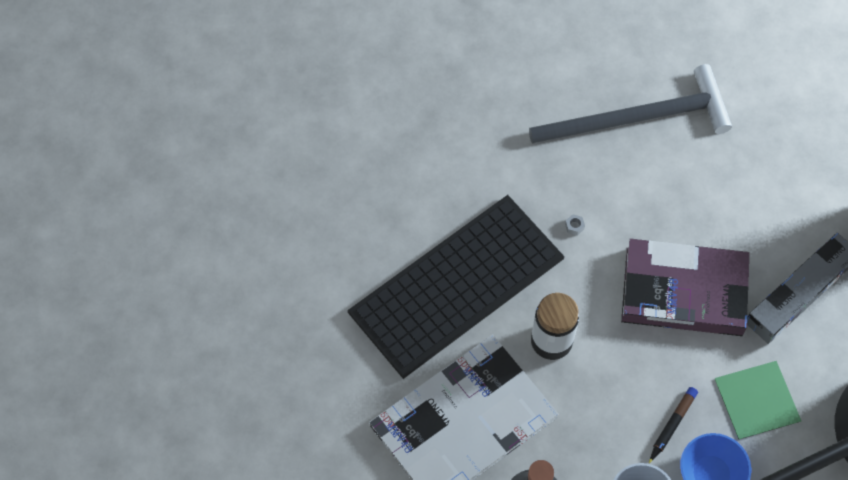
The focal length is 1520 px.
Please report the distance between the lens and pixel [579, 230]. 2.24 m
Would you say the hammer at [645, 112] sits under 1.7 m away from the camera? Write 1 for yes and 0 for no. 0
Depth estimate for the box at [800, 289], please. 2.18 m
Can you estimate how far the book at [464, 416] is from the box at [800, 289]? 0.52 m
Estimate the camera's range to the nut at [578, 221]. 2.26 m
